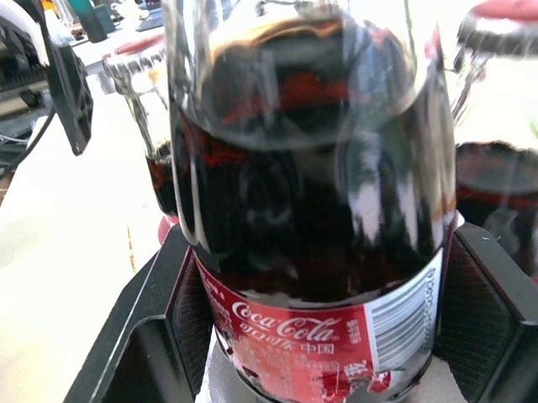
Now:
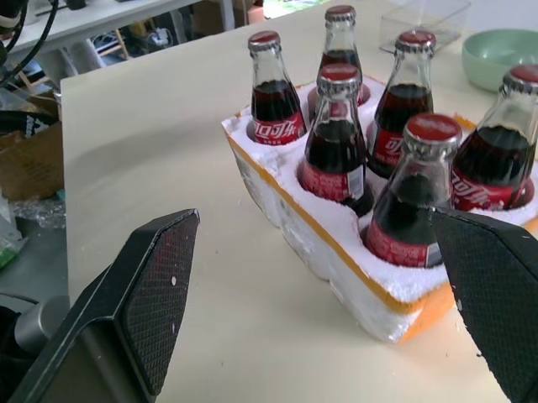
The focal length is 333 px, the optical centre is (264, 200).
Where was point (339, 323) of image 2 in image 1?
out of view
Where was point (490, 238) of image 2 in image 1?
on the gripper
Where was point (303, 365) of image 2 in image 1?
out of view
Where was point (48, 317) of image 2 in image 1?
out of view
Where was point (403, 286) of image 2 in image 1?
out of view
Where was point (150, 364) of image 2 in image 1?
on the gripper
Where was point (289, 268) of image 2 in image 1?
out of view
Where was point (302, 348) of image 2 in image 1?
out of view
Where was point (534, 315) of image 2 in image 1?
on the gripper
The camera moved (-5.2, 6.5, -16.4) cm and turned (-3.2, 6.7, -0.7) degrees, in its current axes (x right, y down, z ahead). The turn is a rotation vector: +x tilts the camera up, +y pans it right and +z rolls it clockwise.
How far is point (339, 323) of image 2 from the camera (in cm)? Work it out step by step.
Match in image 1: out of view, so can't triangulate
Depth by eye ≈ 26.6 cm
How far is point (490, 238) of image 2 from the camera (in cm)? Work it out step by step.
Match in image 1: it moves with the camera, so can't triangulate
Depth by eye ≈ 7.4 cm
